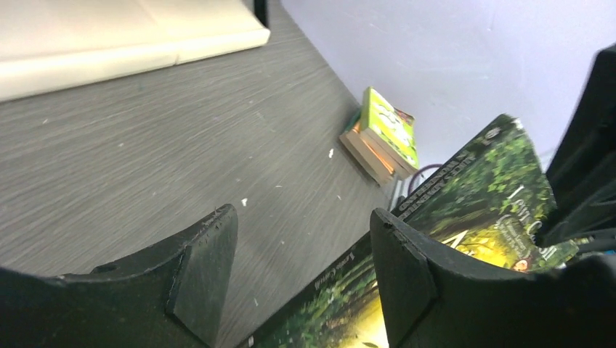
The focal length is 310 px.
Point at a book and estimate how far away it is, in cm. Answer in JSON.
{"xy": [386, 125], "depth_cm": 60.2}
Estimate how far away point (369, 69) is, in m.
0.74
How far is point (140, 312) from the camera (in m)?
0.06
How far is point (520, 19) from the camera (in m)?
0.60
